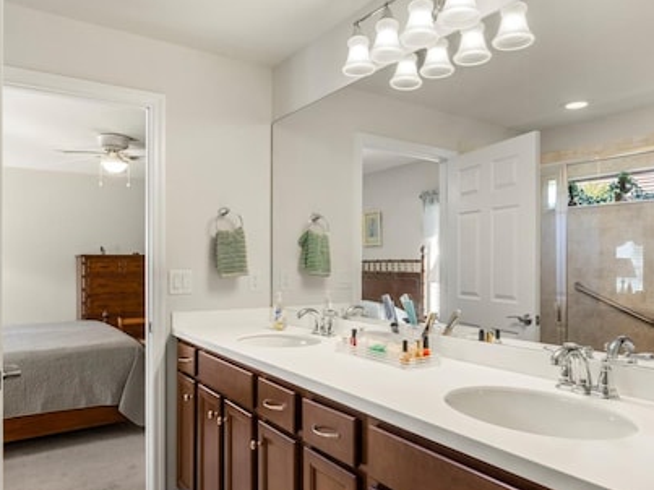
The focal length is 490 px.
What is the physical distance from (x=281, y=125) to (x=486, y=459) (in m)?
2.24

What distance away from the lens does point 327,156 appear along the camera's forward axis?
2570mm

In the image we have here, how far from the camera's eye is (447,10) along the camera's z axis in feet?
5.41

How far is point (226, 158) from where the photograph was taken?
2.69m

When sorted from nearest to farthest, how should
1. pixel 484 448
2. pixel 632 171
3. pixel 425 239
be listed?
1. pixel 484 448
2. pixel 632 171
3. pixel 425 239

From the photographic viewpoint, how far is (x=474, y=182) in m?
1.82

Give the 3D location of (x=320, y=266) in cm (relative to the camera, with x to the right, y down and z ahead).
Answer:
(-4, 12, 261)

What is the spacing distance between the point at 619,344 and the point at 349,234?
4.37 feet

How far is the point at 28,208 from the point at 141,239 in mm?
1362

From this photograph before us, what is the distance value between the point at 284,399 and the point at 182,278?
1169 millimetres

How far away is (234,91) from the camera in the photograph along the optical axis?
2.74 m

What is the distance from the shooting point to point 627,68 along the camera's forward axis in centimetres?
136

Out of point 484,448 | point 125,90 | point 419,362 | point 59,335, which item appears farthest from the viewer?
point 59,335

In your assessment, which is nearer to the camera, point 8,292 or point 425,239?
point 425,239

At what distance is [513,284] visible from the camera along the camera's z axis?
1.66 m

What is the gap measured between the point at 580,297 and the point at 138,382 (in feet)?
10.2

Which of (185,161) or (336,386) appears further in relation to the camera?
(185,161)

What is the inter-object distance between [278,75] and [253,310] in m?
1.33

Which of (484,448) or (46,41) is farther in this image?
(46,41)

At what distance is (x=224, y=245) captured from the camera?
2.59 metres

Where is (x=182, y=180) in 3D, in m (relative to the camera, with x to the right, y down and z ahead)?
(-0.75, -0.33, 2.55)

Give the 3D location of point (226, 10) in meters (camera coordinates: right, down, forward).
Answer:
(-0.45, -1.04, 2.23)

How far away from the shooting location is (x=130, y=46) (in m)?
2.44
